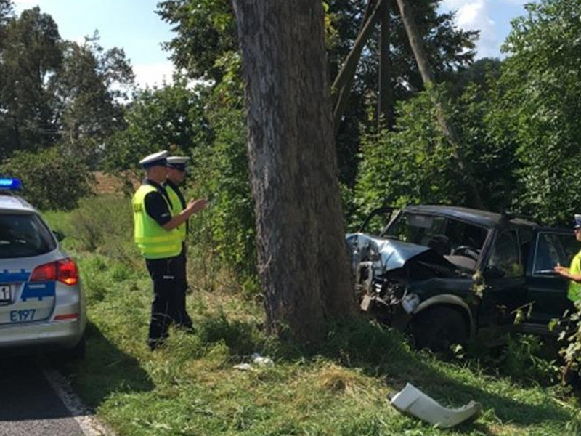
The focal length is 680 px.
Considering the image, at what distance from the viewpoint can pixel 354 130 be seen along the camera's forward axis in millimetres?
21638

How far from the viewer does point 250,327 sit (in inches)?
243

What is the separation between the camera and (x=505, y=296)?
698cm

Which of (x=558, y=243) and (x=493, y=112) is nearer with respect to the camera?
(x=558, y=243)

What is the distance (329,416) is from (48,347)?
234 cm

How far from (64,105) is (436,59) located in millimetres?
32483

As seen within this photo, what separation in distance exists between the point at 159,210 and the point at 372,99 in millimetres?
13986

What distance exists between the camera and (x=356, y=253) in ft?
24.7

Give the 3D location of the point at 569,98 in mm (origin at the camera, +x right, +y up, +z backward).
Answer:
(3393, 1451, -8272)

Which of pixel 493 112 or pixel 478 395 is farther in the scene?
pixel 493 112

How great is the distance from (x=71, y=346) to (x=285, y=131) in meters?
2.45

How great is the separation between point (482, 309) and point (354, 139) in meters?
14.5

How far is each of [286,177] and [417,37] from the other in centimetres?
713

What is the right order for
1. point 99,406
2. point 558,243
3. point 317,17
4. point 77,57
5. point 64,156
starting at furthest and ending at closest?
point 77,57, point 64,156, point 558,243, point 317,17, point 99,406

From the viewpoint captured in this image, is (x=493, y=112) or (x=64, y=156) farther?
(x=64, y=156)

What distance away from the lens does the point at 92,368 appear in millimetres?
5774

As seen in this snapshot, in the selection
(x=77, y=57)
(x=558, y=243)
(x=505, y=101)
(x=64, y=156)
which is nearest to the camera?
(x=558, y=243)

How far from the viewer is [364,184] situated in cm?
1017

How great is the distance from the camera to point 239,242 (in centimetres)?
919

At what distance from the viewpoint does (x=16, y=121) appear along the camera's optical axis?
4929cm

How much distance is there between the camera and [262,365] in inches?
212

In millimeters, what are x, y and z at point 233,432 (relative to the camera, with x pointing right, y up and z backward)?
(-354, -1334, -4254)

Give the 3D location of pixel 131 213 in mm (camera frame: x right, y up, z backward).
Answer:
(-3339, 99, -14424)
